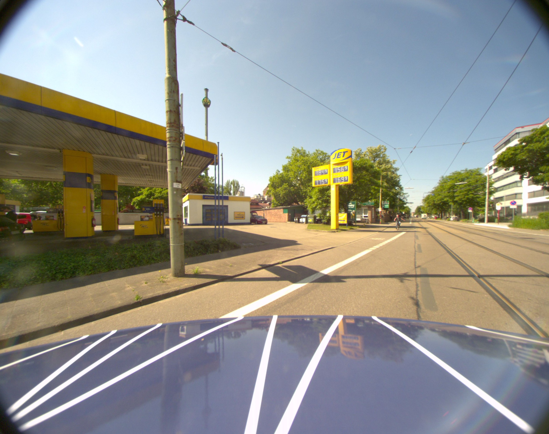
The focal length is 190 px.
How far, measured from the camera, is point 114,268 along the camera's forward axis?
5.52 meters

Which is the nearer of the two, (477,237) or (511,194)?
(477,237)

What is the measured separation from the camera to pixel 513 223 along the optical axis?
23.5 m

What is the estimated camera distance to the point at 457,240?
510 inches

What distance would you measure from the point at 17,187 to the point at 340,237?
43627 mm

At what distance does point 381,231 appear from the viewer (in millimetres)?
20158

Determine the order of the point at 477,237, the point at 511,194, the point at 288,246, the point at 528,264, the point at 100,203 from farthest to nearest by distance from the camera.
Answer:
the point at 511,194 > the point at 100,203 > the point at 477,237 > the point at 288,246 > the point at 528,264

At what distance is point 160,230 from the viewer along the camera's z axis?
38.8 ft

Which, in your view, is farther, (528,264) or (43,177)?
(43,177)

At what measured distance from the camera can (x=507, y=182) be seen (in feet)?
172

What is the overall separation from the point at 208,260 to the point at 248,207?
24.2 meters

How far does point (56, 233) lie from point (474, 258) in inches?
984

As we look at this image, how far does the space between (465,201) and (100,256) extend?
60.9 m

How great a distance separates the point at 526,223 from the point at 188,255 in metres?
34.6

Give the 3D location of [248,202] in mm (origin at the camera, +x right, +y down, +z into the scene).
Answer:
(-4442, -2766, 31111)

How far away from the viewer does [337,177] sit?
18963 millimetres

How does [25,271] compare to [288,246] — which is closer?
[25,271]

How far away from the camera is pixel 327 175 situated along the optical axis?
1966 cm

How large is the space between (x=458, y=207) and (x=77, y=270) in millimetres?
75675

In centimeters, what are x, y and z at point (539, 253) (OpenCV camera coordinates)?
(1142, 150, 834)

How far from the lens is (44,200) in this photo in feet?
112

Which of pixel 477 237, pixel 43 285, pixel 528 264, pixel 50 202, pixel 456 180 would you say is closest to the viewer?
pixel 43 285

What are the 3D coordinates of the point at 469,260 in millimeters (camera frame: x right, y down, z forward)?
(7213, 1546, 7169)
